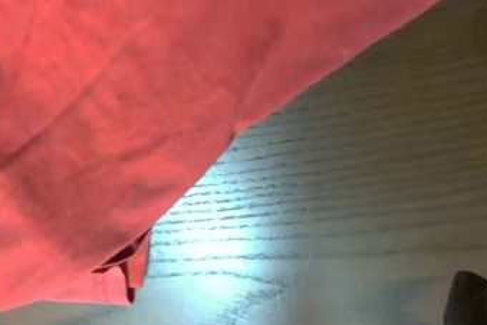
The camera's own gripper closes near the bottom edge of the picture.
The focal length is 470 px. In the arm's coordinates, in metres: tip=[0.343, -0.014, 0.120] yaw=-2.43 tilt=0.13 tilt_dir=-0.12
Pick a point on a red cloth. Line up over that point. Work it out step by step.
Red cloth: pixel (30, 40)
Spot straight below the gripper: (239, 128)
Error right in the image ~ -0.095 m
Error up in the image ~ 0.038 m
Image right, in the arm's axes = (cos(yaw), sin(yaw)) = (cos(-2.43), sin(-2.43)) = (-0.757, -0.653)
Image up, in the arm's axes = (-sin(yaw), cos(yaw)) = (0.653, -0.757)
Move = error right * image right + error up * image up = -0.095 * (-0.757, -0.653) + 0.038 * (0.653, -0.757) = (0.097, 0.033) m
New position = tip + move = (0.343, -0.014) + (0.097, 0.033) = (0.440, 0.019) m
Distance to move = sqrt(0.097**2 + 0.033**2) = 0.102 m
Lined up before moving (within 0.02 m)? 0.102 >= 0.02, so no
